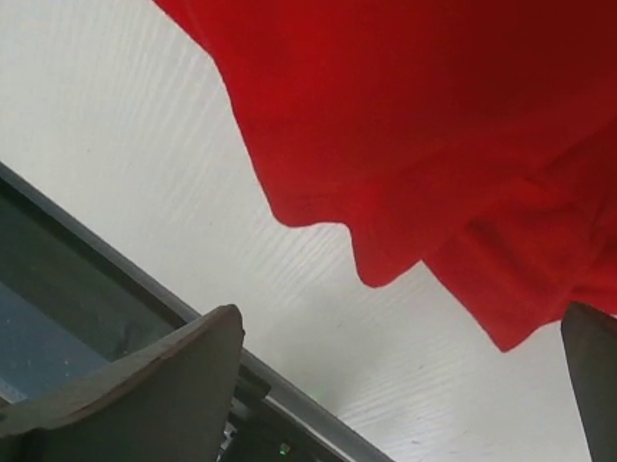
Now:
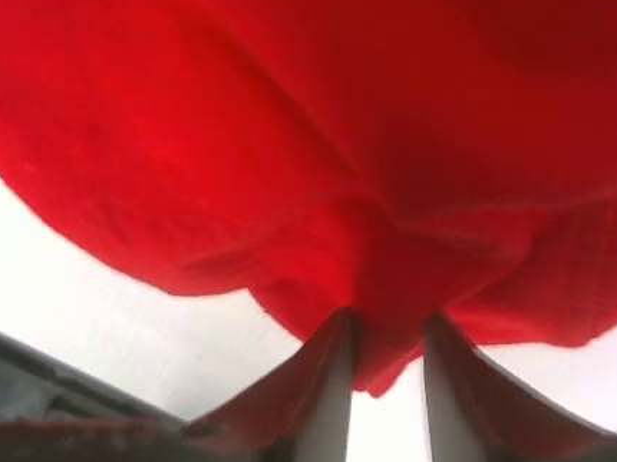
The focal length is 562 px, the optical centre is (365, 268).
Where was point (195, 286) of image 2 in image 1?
[388, 242]
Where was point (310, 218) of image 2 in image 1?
[506, 195]
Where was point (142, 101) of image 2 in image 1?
[402, 84]
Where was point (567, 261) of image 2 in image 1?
out of view
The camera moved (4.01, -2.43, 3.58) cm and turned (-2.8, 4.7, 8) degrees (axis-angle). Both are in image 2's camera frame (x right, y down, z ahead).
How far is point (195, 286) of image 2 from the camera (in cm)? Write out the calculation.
In image 1: (388, 242)
Lens distortion: small
Corrected for the turn = (388, 242) rotated by (2.8, -4.7, -8) degrees = (336, 215)
Shift in x = 336 − 195 = 141 px
Pixels from centre = 336 − 365 = -29 px
Depth = (focal length × move right − pixels from centre × move ahead) / shift = (562 × 4.01 − (-29) × 3.58) / 141 = (2253.62 − (-103.82)) / 141 = 2357.44 / 141 = 16.7 cm
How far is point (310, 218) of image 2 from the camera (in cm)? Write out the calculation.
In image 1: (506, 195)
Lens distortion: small
Corrected for the turn = (506, 195) rotated by (2.8, -4.7, -8) degrees = (446, 153)
Shift in x = 446 − 310 = 136 px
Pixels from centre = 446 − 365 = 81 px
Depth = (focal length × move right − pixels from centre × move ahead) / shift = (562 × 4.01 − 81 × 3.58) / 136 = (2253.62 − 289.98) / 136 = 1963.64 / 136 = 14.4 cm
